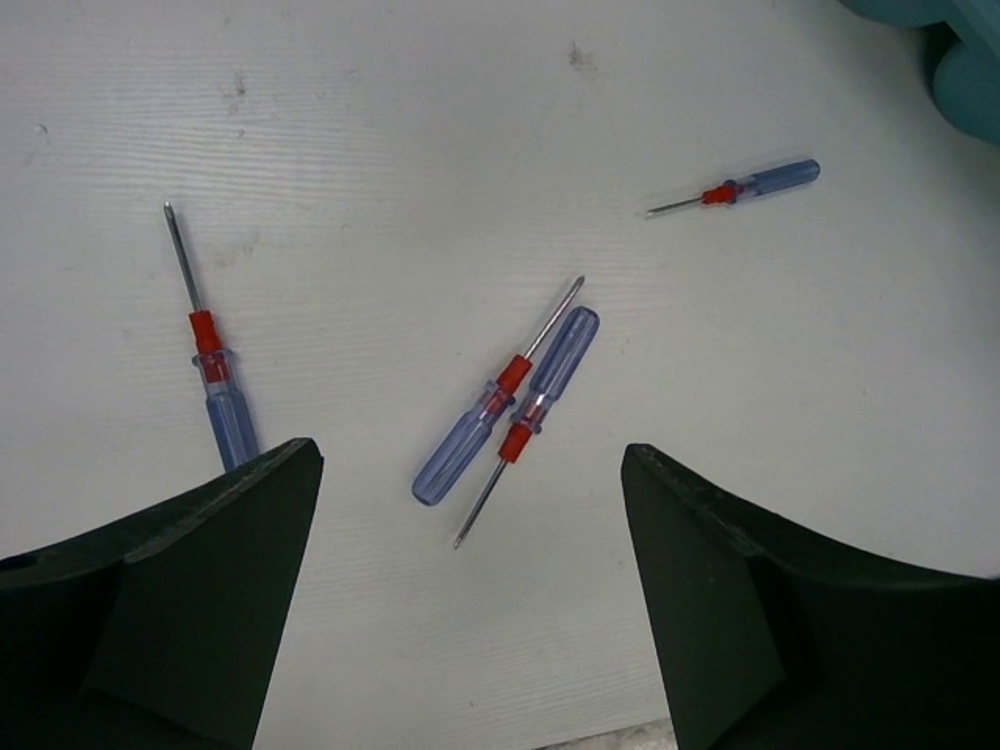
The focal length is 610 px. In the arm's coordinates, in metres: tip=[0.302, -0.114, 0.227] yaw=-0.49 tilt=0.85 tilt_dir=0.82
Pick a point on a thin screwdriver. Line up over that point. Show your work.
Thin screwdriver: at (442, 469)
Where the gripper would land: (382, 389)
Gap right in the picture ≈ 0.033 m
Gap up in the picture ≈ -0.046 m
Picture right, in the arm's axes = (cos(yaw), sin(yaw)) = (cos(-0.49), sin(-0.49)) = (0.882, -0.471)
Picture up, in the arm's axes = (-sin(yaw), cos(yaw)) = (0.471, 0.882)
Move = gap right · picture right + gap up · picture up = 0.033 · (0.882, -0.471) + (-0.046) · (0.471, 0.882) = (0.007, -0.056) m
Target = tip + move = (0.302, -0.114) + (0.007, -0.056) = (0.309, -0.170) m
Distance to move = √(0.007² + (-0.056)²) = 0.056 m
Lined up before the move (within 0.02 m)? 0.056 ≥ 0.02, so no
